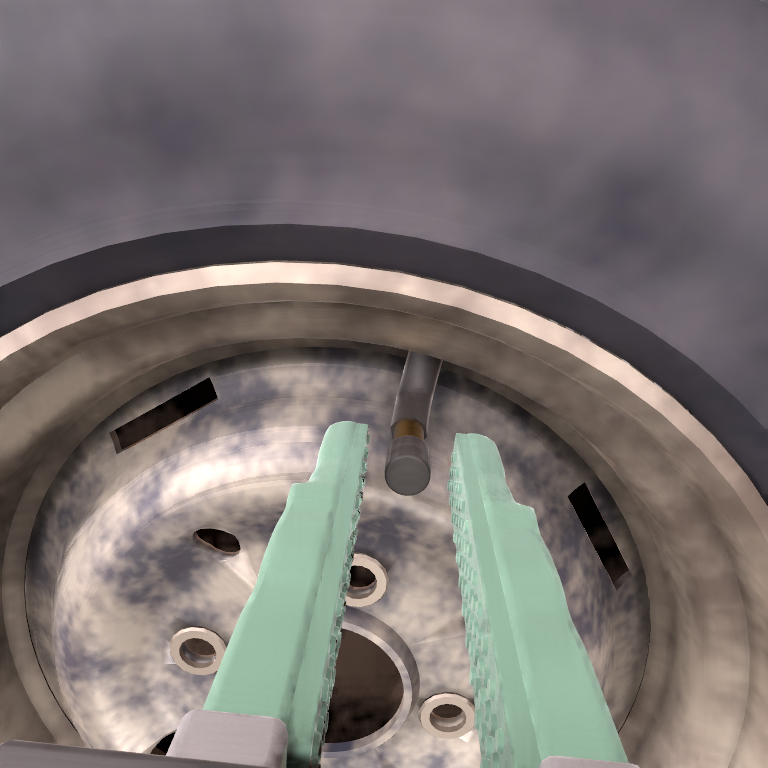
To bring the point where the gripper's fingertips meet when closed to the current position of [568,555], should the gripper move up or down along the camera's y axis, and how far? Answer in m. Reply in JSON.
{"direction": "down", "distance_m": 0.040}

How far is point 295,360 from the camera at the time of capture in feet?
0.688

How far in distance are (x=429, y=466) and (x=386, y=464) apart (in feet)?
0.038

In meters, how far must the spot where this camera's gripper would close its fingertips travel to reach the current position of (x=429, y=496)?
0.033

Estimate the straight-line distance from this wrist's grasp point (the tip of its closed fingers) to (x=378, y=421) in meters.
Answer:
0.037

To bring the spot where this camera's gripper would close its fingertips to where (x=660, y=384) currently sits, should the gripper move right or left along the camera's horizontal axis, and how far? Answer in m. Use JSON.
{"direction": "right", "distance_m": 0.067}

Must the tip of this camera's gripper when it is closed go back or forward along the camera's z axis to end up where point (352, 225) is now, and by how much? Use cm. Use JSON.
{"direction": "back", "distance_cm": 2.5}

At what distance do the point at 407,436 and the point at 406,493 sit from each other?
16mm

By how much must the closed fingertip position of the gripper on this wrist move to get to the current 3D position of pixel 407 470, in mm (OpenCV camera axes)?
(-1, 3, -11)

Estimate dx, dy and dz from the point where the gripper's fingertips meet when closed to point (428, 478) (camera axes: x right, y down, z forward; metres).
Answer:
(0.005, 0.005, -0.011)

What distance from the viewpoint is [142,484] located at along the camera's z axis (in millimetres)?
205

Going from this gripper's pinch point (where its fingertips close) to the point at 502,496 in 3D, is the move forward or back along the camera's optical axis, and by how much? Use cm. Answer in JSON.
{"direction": "back", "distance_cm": 3.7}

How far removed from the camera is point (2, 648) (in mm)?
249

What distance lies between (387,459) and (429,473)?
12mm

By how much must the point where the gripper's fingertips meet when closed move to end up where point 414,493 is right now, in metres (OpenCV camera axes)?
(0.001, 0.009, -0.009)

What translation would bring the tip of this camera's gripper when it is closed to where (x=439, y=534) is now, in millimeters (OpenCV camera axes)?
(11, 30, 31)

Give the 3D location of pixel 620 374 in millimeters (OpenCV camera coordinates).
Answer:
(62, -2, 157)

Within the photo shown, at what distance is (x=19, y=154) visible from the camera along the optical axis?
0.133 m

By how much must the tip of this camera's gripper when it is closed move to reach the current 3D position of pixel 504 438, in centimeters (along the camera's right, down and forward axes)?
(3.6, -0.1, 4.4)

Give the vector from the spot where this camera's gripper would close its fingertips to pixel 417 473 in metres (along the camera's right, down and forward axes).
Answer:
(0.002, 0.003, -0.011)
